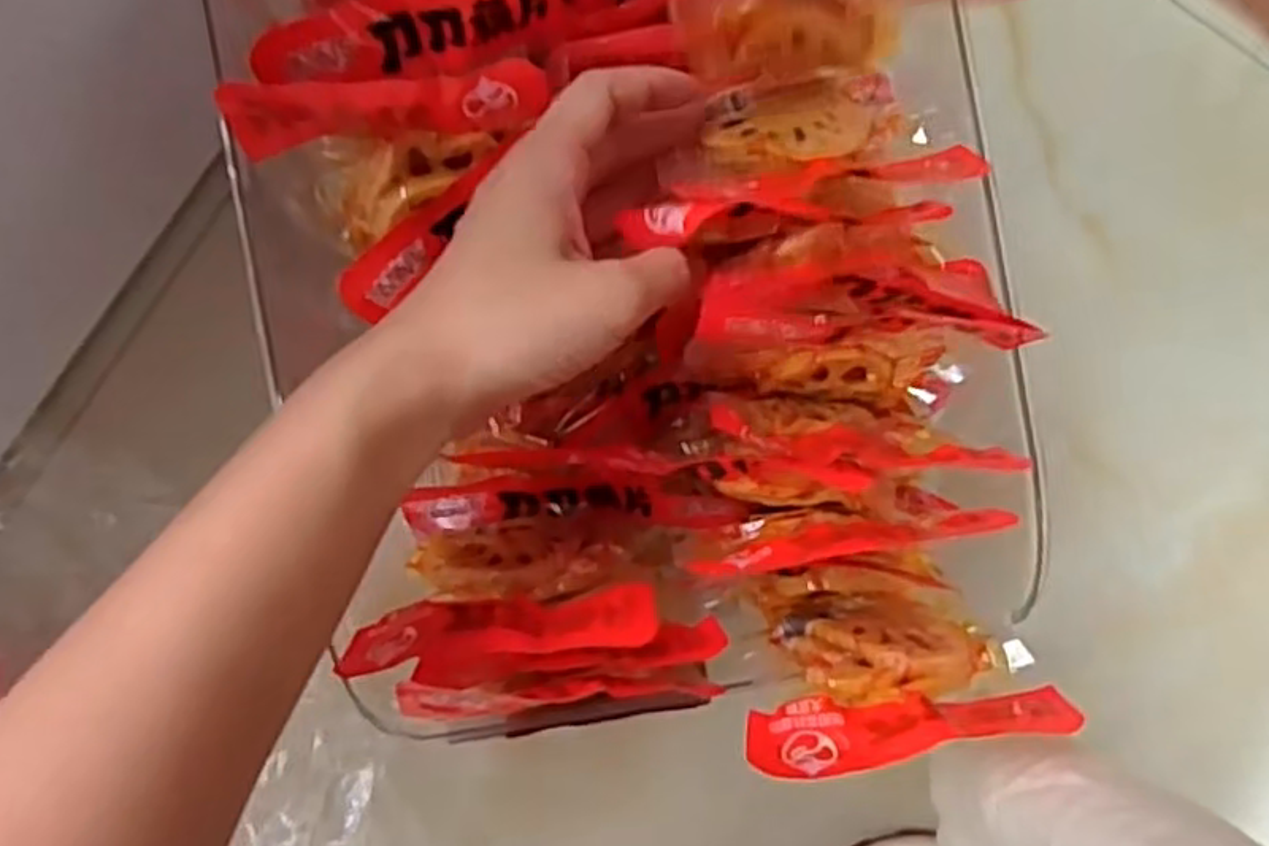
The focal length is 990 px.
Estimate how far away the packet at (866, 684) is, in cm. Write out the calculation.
Edges: (745, 759), (1068, 701)
Actual span ~ 11.6 cm
Apparent span = sqrt((1068 - 745)**2 + (759 - 701)**2) = 328 px
Distance from the camera = focal length * actual span / apparent span = 990 * 11.6 / 328 = 35.0 cm
